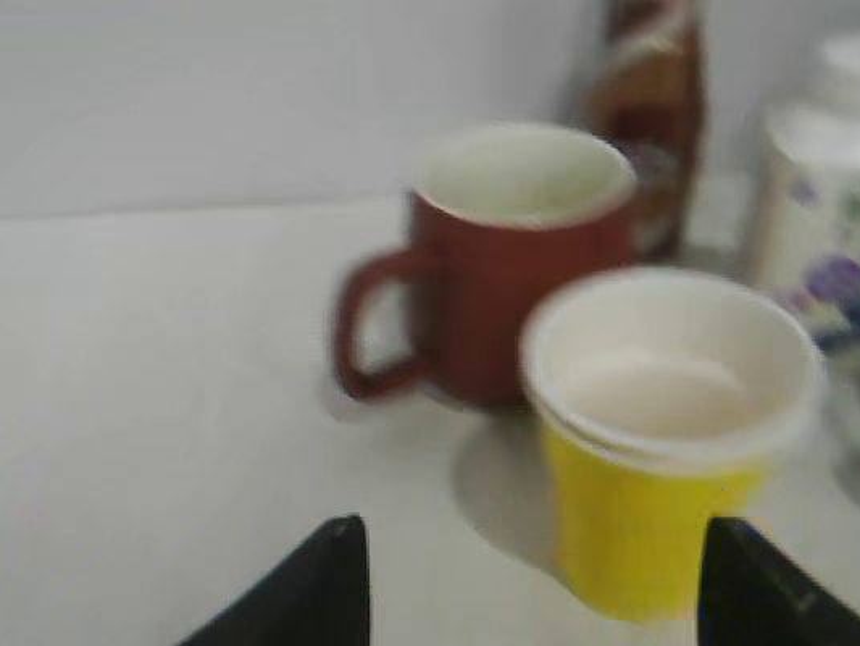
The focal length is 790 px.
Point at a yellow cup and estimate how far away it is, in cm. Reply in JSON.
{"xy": [673, 380], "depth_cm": 22.4}
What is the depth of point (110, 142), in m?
0.403
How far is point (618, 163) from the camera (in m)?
0.281
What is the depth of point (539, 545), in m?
0.251
